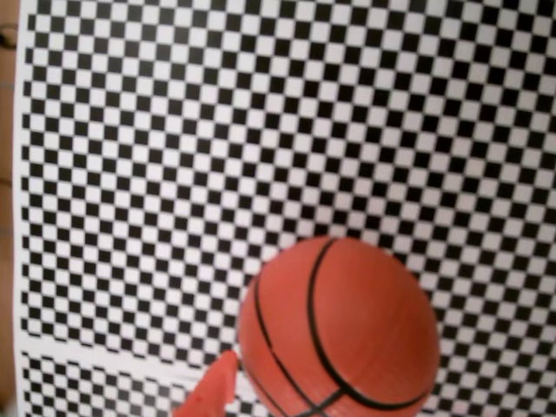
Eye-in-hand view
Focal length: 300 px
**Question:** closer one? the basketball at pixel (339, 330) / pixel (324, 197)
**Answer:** The basketball at pixel (339, 330).

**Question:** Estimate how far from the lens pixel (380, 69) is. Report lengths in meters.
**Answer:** 0.121m.

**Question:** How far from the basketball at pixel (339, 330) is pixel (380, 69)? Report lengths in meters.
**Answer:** 0.100m.

